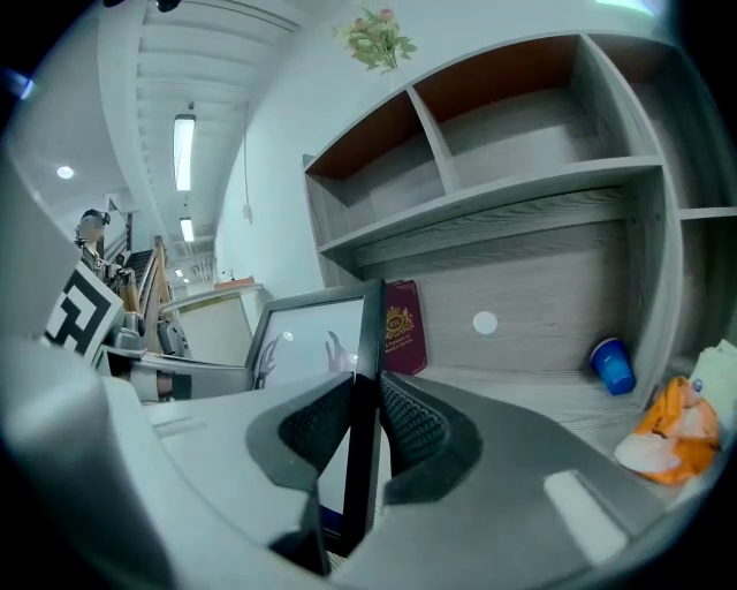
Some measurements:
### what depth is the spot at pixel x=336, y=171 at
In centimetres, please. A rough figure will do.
~40 cm

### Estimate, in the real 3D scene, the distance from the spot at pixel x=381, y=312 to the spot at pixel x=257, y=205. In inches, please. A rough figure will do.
~50 in

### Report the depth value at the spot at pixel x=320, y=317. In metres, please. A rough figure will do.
~0.14 m

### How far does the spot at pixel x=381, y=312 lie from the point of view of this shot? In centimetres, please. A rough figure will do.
~13 cm

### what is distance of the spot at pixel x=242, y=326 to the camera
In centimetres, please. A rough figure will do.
~68 cm

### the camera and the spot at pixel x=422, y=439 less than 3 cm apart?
nope

